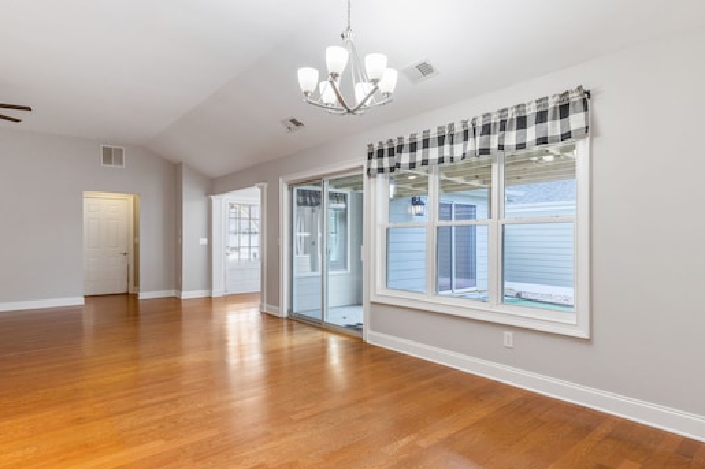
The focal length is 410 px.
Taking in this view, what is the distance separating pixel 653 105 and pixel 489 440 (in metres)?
2.38

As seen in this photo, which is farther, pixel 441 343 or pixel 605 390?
pixel 441 343

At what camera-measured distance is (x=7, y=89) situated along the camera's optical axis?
4923mm

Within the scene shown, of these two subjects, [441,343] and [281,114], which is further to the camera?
[281,114]

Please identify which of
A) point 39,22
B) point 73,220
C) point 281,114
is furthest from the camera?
point 73,220

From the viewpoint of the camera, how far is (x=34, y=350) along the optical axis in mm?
4430

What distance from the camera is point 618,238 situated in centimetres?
283

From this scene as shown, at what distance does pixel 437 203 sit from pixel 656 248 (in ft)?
6.25

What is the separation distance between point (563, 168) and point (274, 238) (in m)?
4.31

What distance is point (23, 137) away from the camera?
6857 mm

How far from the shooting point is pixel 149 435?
8.34ft

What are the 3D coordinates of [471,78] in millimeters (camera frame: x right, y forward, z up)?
(991, 3457, 1295)

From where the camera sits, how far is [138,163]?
8.03 metres

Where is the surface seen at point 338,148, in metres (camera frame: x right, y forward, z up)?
(-0.17, 5.17, 1.07)

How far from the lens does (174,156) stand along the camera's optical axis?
26.2 feet

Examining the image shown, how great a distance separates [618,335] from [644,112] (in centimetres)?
150

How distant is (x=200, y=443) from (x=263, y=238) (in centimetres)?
444

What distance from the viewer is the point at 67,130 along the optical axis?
270 inches

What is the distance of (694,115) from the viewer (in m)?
2.53

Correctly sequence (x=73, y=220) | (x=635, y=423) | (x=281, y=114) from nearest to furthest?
(x=635, y=423), (x=281, y=114), (x=73, y=220)

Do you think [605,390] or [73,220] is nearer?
[605,390]

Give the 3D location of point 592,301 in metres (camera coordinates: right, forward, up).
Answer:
(1.72, 2.95, -0.48)

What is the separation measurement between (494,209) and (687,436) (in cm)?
200
